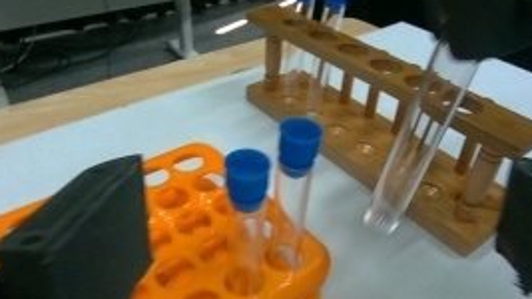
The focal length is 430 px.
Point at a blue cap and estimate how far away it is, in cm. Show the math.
Pixel: (301, 132)
Edges: (300, 118), (300, 176)
Apparent size = 176 - 118 = 58 px
Real size ≈ 2.2 cm
Depth = focal length · real size / apparent size = 430 · 2.2 / 58 = 16.3 cm
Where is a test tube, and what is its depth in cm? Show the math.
Pixel: (246, 160)
Edges: (230, 223), (266, 223)
Apparent size = 266 - 230 = 36 px
Real size ≈ 1.3 cm
Depth = focal length · real size / apparent size = 430 · 1.3 / 36 = 15.5 cm
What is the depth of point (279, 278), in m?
0.20
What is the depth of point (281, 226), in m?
0.18
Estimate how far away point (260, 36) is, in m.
2.13
